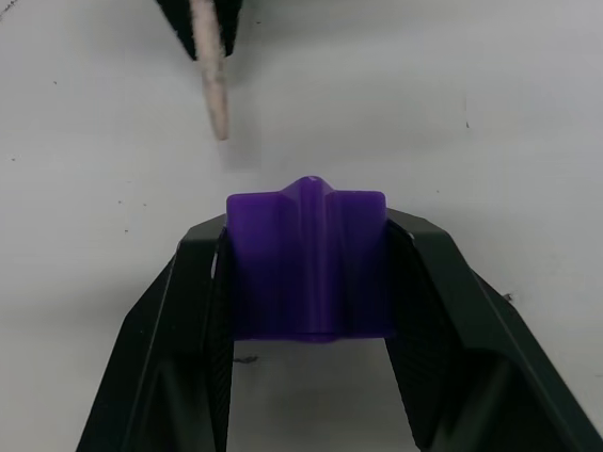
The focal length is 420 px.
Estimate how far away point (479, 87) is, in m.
0.112
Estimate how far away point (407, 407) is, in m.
0.074
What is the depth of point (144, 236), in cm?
10.1
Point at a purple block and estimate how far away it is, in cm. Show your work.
Pixel: (307, 241)
Opposite edges: (304, 177), (313, 340)
Size in the image = sqrt((313 - 304)**2 + (340 - 177)**2) = 163 px
Physical size ~ 2.9 cm
Depth = focal length * physical size / size in the image = 420 * 2.9 / 163 = 7.5 cm
